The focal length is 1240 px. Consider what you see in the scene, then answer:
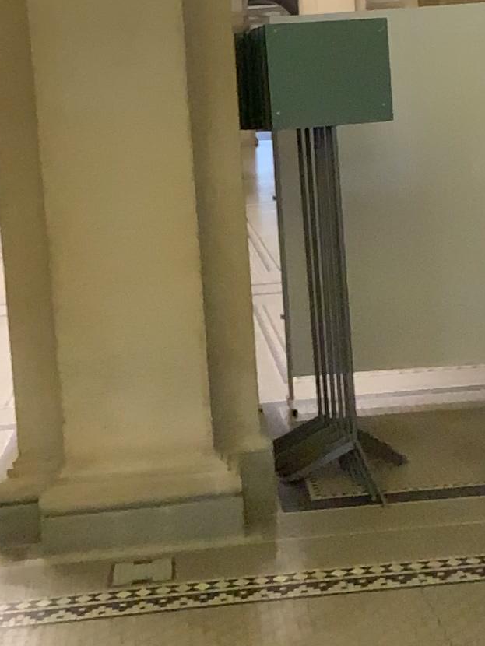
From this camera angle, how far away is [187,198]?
4.43 meters

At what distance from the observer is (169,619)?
3772 mm

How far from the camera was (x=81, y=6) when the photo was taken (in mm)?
4183

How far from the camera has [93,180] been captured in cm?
431

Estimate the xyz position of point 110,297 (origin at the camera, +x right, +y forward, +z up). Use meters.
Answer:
(-0.46, 4.38, 0.09)

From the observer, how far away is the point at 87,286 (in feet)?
14.4

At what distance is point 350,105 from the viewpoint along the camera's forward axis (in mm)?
4725

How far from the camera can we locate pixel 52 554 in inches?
168

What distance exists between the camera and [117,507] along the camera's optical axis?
448 cm

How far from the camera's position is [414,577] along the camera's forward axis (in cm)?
393

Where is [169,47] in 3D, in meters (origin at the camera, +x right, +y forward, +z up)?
(-0.26, 4.32, 0.97)
